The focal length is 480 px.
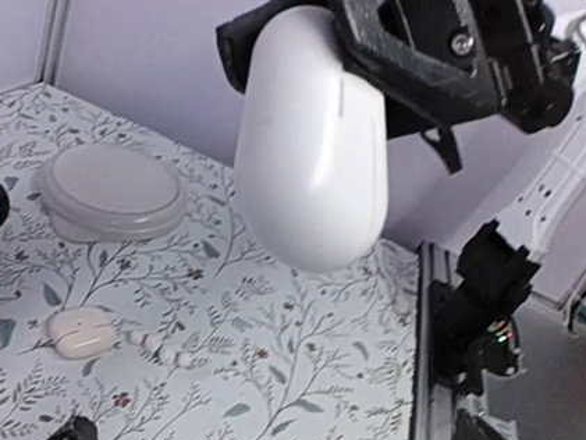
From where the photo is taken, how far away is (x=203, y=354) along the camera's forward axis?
0.405m

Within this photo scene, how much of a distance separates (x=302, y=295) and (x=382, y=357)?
112 mm

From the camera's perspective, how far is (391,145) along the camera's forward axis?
702mm

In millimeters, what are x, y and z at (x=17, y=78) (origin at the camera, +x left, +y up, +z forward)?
(480, 245, 707)

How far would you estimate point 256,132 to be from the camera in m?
0.091

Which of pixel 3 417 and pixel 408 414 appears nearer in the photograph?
pixel 3 417

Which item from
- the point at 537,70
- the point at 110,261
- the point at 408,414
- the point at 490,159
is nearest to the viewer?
the point at 537,70

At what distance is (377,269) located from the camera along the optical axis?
2.074ft

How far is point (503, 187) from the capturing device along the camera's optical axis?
0.687 meters

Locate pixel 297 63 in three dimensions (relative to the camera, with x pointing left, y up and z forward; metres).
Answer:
(-0.001, 0.032, 0.094)

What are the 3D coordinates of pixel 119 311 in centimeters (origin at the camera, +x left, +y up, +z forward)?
(15.7, -8.3, 40.6)

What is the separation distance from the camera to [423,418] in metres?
0.430

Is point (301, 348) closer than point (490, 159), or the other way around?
point (301, 348)

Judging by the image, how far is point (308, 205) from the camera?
0.089 meters

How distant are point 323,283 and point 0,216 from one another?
36.1cm

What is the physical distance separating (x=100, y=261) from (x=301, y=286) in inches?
8.83

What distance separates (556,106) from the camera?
256 millimetres

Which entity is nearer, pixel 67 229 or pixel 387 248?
pixel 67 229

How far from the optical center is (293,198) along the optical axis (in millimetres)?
88

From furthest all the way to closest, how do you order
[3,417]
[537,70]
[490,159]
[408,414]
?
[490,159] → [408,414] → [3,417] → [537,70]

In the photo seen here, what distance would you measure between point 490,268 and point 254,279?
258mm

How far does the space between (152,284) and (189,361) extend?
0.100 metres

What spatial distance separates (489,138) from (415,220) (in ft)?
0.575
